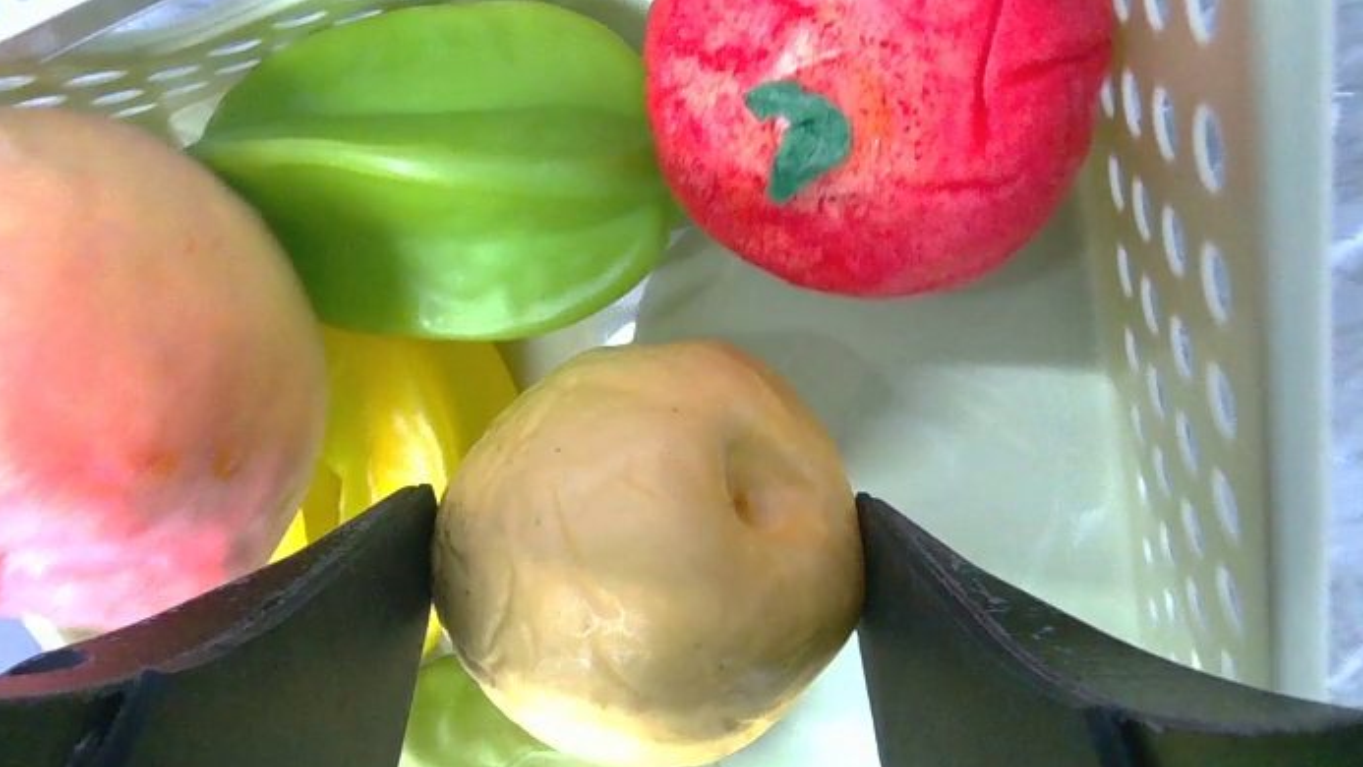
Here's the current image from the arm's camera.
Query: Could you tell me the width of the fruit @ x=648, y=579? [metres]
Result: 0.064 m
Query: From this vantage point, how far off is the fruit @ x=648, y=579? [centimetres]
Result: About 11.1 cm from the camera.
